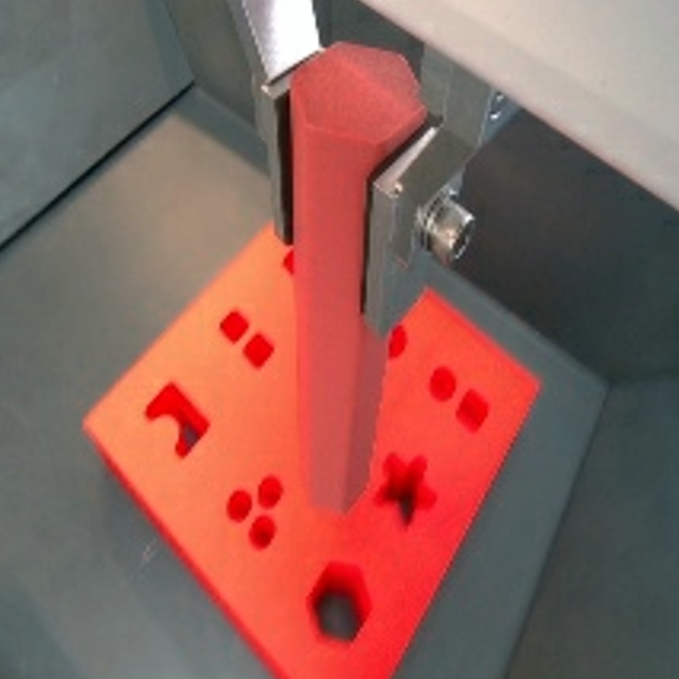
I need to know which of the spot at pixel (x=323, y=447) and the spot at pixel (x=291, y=524) is farther from the camera.
=> the spot at pixel (x=291, y=524)
Tell me the distance between the camera and the spot at pixel (x=55, y=109).
=> 0.473m
If you measured from the camera, would the spot at pixel (x=387, y=180) or the spot at pixel (x=250, y=355) be closer?
=> the spot at pixel (x=387, y=180)
Is the spot at pixel (x=607, y=323) more remote from the camera than the spot at pixel (x=623, y=600)? True or false?
=> true
need distance the spot at pixel (x=250, y=355) to the spot at pixel (x=323, y=447)
=> 0.183m
